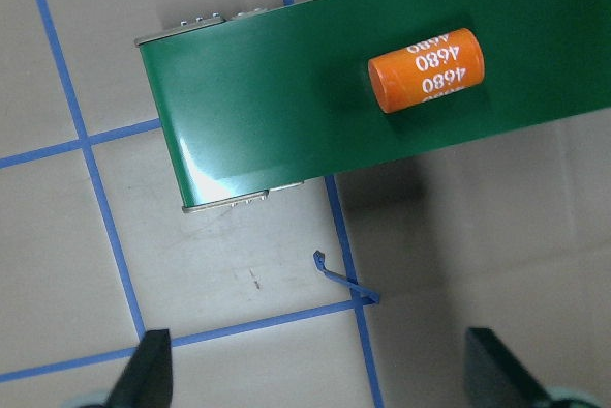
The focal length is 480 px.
Estimate the sideways and vertical offset of the orange cylinder seen at x=441, y=65 from the gripper's line of sight. I need it in cm. Roughly is fine.
=> right by 11, up by 11
Measured only along the gripper's pointing direction, how far away from the fingertips is the orange cylinder seen at x=441, y=65, in cm? Roughly is fine. Just the number.
=> 22
